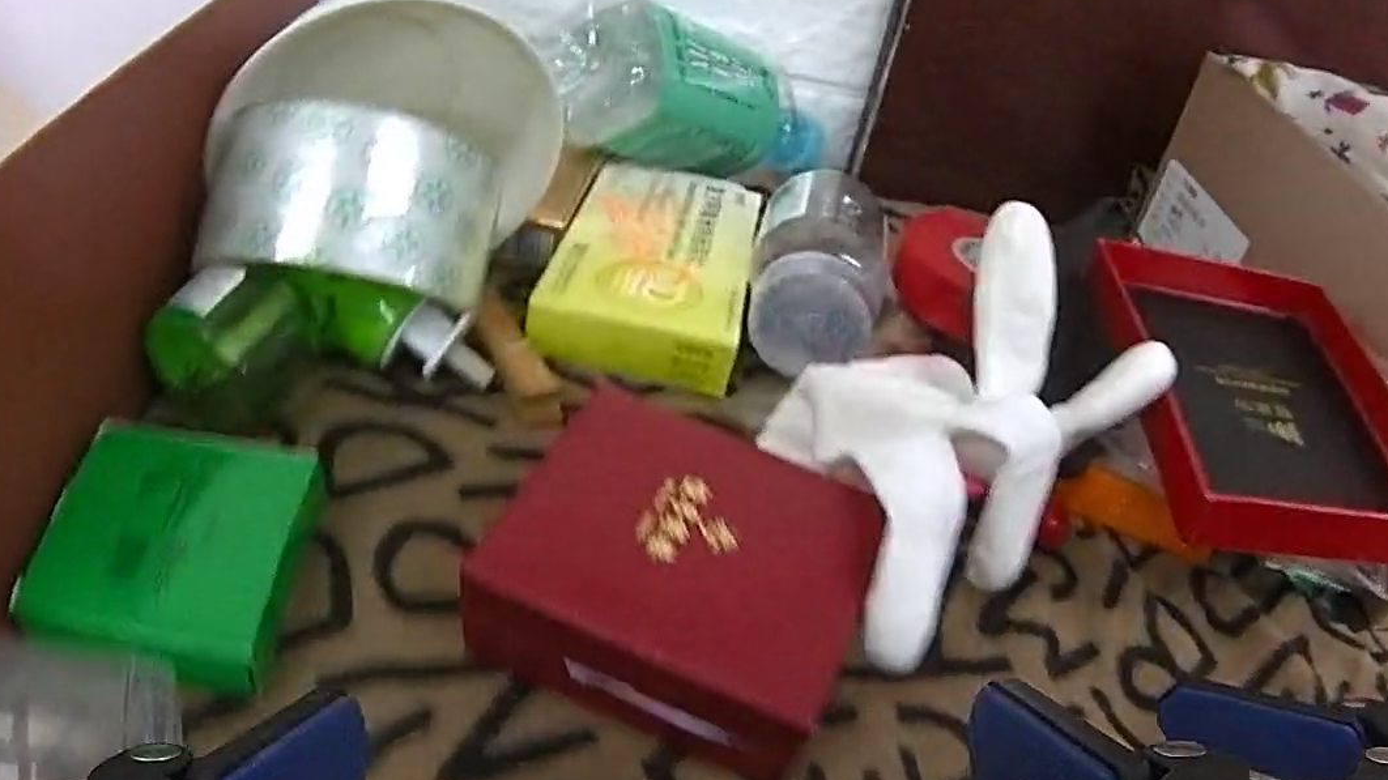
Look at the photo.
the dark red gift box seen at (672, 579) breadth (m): 0.080
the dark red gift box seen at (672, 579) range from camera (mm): 207
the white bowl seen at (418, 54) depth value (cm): 27.2
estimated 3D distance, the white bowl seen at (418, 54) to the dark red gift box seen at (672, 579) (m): 0.180
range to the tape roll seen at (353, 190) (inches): 9.5
